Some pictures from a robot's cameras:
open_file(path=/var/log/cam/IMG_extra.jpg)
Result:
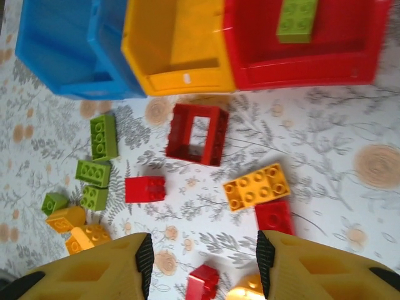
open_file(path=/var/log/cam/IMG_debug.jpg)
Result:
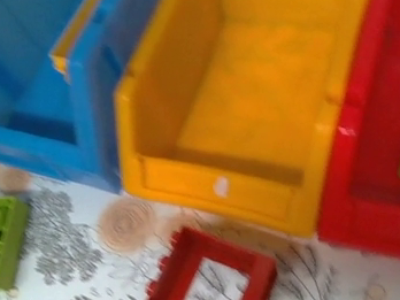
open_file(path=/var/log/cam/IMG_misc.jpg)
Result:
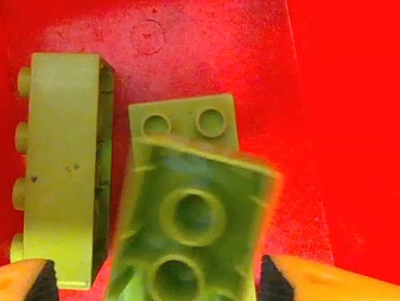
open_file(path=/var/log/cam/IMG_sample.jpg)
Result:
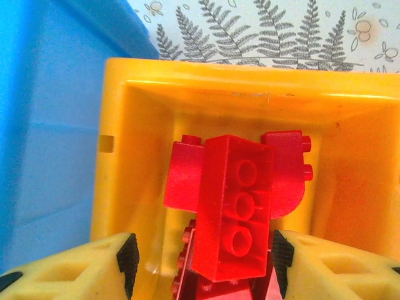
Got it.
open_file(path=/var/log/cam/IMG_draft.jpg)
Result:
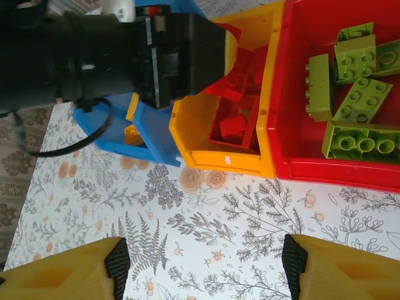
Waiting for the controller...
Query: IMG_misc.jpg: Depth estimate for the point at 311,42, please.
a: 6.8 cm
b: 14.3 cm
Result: b
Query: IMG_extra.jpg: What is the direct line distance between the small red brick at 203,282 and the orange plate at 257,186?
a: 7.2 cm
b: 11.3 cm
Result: b
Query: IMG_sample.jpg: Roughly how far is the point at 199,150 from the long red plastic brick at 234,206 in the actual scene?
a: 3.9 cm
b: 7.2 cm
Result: a
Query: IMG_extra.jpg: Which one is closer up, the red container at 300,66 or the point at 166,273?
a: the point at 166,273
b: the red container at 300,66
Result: b
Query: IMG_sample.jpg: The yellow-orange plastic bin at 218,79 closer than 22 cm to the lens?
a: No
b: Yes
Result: b
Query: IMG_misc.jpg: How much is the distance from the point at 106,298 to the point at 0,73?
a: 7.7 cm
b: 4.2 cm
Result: a
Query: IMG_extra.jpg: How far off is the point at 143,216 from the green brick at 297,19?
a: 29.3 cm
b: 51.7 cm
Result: a
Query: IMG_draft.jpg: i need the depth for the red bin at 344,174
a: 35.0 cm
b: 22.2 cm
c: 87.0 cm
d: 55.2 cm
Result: b
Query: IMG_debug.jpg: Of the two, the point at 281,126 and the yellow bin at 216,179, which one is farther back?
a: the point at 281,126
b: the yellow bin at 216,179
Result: a
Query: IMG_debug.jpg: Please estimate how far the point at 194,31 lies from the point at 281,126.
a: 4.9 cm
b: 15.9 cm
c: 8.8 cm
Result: c
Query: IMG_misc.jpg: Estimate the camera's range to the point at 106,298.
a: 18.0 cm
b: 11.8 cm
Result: b
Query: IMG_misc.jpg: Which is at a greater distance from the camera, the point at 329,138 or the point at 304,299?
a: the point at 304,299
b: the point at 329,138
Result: b
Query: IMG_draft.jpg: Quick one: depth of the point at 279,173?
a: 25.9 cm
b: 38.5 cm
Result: a
